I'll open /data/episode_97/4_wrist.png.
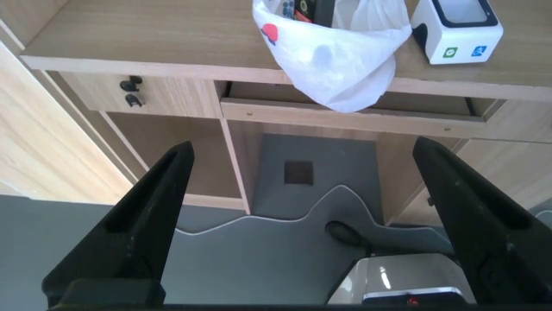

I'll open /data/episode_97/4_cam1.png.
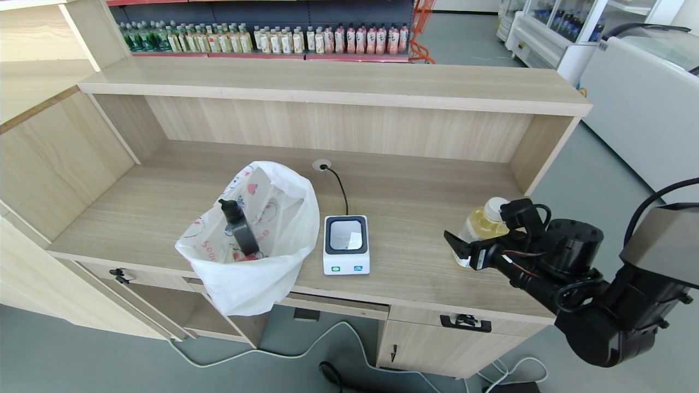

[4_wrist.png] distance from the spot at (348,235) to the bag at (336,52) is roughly 31.3 inches
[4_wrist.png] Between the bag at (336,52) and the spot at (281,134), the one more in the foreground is the bag at (336,52).
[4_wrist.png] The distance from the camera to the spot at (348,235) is 40.9 inches.
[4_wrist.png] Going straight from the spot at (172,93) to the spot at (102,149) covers 12.4 inches.
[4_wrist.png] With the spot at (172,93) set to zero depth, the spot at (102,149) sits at 6.9 inches.
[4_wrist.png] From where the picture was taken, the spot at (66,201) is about 44.9 inches away.
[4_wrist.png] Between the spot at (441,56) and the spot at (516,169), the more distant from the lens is the spot at (516,169).
